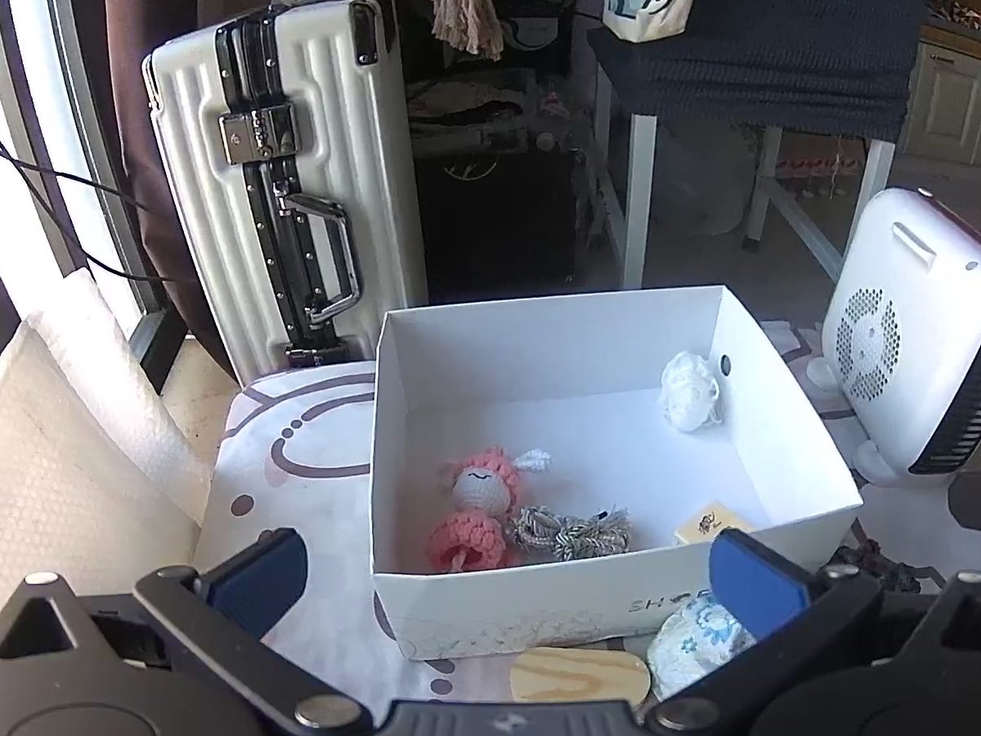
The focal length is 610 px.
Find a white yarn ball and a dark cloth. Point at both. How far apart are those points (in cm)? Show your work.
White yarn ball: pixel (690, 391), depth ≈ 52.5 cm
Dark cloth: pixel (796, 1), depth ≈ 50.6 cm
Gap across the image ≈ 44.9 cm
Depth gap = 52.5 - 50.6 = 1.9 cm
Total distance = sqrt(gap across the image^2 + depth gap^2) = sqrt(44.9^2 + 1.9^2) = 44.9 cm
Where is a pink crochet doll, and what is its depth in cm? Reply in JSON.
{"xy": [473, 512], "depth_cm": 44.4}
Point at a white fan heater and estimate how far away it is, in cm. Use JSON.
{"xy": [927, 328], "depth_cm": 42.2}
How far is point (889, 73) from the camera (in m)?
0.552
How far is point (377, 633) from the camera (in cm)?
41.1
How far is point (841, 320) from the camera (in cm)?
56.5
